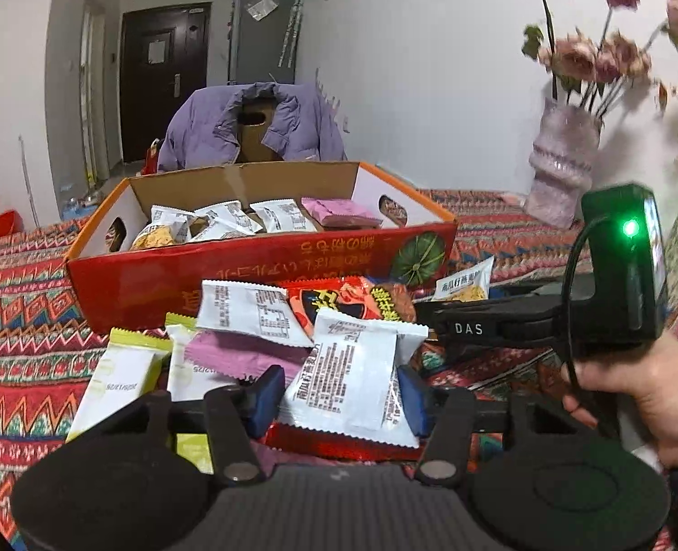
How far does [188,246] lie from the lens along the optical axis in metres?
0.214

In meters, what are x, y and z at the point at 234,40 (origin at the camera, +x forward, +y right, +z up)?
(2.127, -0.831, 1.891)

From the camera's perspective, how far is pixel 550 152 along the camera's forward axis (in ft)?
1.617

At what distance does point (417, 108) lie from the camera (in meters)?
1.120

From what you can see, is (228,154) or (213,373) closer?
(213,373)

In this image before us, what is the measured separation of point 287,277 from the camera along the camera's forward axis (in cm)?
25.1

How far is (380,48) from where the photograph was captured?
4.145 feet

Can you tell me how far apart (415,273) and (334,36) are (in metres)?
2.008

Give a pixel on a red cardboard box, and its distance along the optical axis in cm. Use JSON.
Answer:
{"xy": [173, 282], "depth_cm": 22.0}

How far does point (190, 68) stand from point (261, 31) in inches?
74.33

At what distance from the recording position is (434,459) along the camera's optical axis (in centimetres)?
6.2

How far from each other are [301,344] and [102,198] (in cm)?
316.1

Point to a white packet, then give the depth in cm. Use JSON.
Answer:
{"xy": [349, 377], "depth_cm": 14.1}

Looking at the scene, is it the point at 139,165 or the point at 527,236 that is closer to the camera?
the point at 527,236

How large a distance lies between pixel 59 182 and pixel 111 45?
218.4cm

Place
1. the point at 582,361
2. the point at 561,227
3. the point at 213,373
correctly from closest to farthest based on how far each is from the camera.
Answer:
the point at 582,361
the point at 213,373
the point at 561,227

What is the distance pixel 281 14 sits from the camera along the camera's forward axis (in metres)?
2.127

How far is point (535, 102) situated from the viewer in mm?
653

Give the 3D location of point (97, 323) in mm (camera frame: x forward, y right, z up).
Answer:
(213, -189, -35)
